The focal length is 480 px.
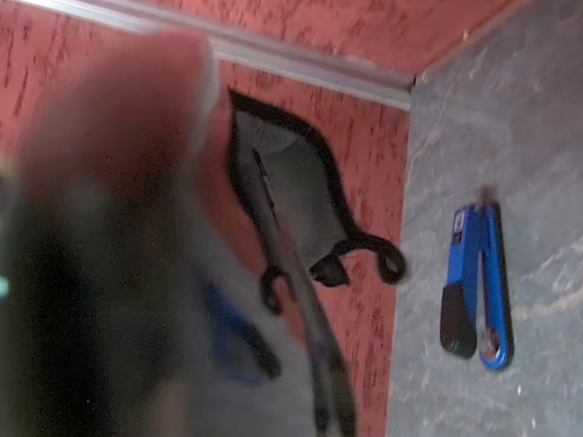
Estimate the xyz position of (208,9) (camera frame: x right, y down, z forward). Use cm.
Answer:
(-11.4, -26.6, 66.3)

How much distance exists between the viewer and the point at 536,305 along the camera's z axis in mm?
434

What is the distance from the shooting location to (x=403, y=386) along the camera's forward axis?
62.0 centimetres

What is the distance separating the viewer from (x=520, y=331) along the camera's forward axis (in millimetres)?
448

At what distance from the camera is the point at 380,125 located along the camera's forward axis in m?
0.78

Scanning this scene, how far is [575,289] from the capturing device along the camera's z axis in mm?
399

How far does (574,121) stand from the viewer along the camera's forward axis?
42.8 centimetres

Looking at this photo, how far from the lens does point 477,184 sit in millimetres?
543

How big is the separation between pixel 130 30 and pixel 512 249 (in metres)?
0.55

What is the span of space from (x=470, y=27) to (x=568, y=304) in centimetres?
36.5

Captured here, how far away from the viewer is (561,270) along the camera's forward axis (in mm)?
415

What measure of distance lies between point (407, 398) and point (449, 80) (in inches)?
15.27

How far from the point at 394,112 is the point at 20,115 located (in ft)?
1.78

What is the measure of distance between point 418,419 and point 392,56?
473 millimetres

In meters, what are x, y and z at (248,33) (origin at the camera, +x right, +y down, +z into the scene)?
(-0.062, -0.250, 0.704)

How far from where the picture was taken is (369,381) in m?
0.71

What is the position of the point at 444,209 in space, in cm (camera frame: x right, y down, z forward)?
(19.0, -1.0, 59.7)
